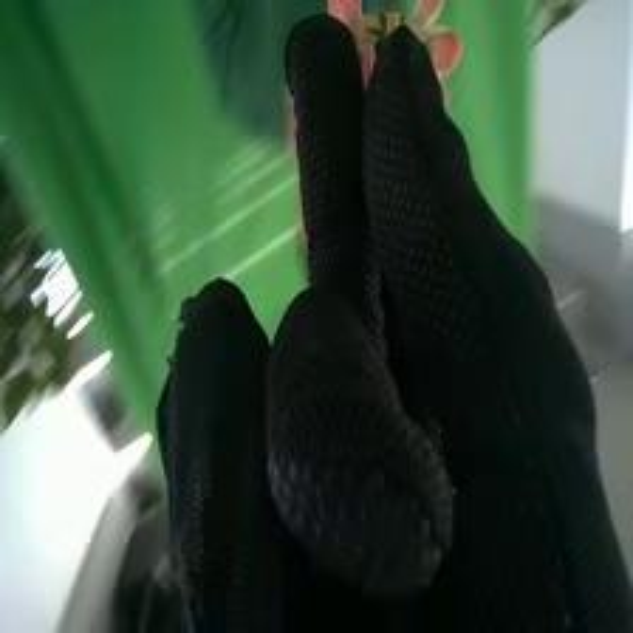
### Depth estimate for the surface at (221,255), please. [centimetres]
about 136.8 centimetres

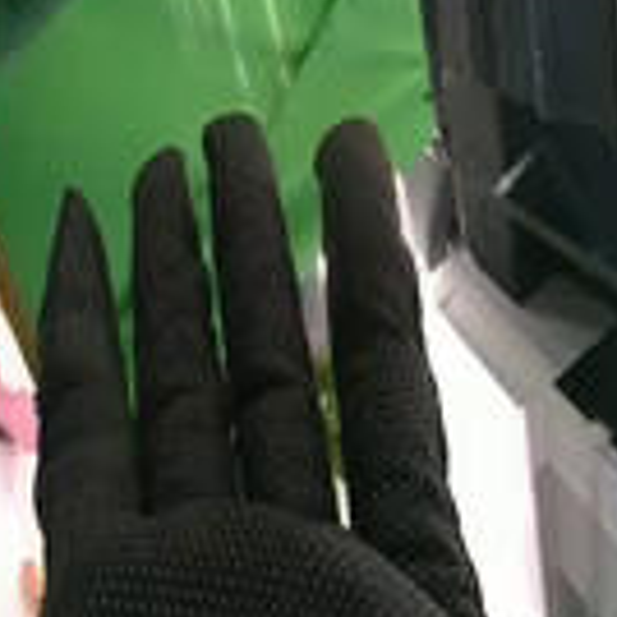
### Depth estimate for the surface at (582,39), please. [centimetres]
about 293.1 centimetres

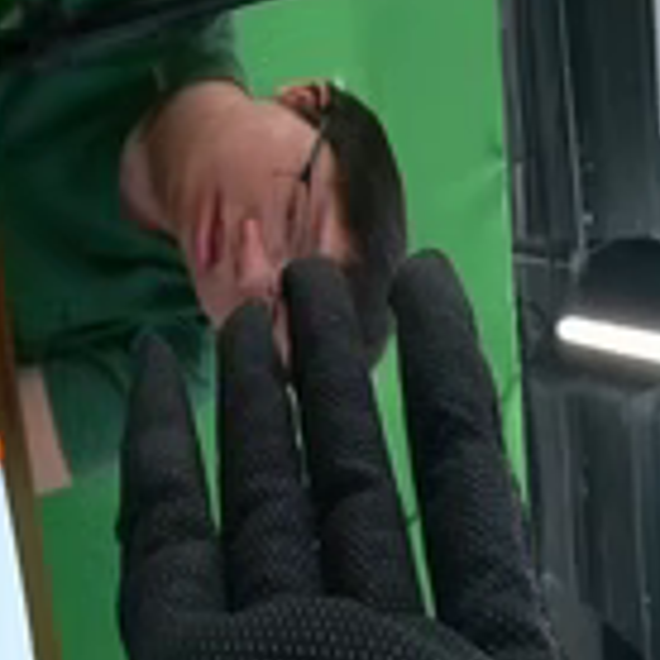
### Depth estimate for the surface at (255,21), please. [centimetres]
about 135.4 centimetres

